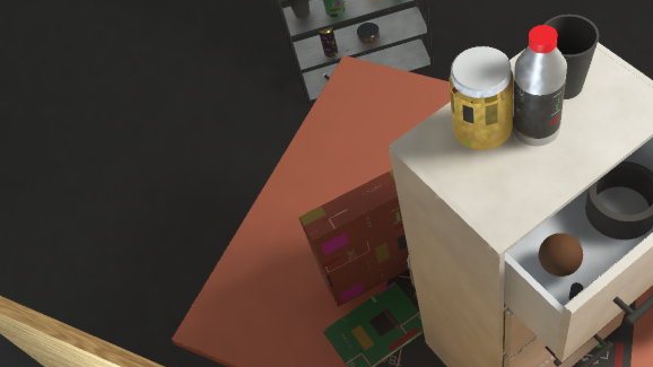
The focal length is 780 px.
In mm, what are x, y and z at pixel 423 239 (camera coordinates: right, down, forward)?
(137, 80, 1094)

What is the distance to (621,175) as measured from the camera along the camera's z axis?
1.042 metres

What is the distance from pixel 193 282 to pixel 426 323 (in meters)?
1.488

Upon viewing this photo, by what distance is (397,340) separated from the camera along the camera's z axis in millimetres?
1496

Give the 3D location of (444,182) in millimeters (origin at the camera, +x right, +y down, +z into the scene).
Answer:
(143, -1, 937)

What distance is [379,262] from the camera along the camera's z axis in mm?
1517

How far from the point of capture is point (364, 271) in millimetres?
1517

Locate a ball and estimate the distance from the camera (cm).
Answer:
[560, 254], 96.5 cm

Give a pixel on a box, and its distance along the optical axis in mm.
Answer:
[358,238], 1419 mm

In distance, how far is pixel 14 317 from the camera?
1.003 meters

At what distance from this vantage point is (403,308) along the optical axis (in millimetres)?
1530

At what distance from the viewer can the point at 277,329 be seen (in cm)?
157.4

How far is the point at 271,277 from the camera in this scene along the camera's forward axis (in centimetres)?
164.3
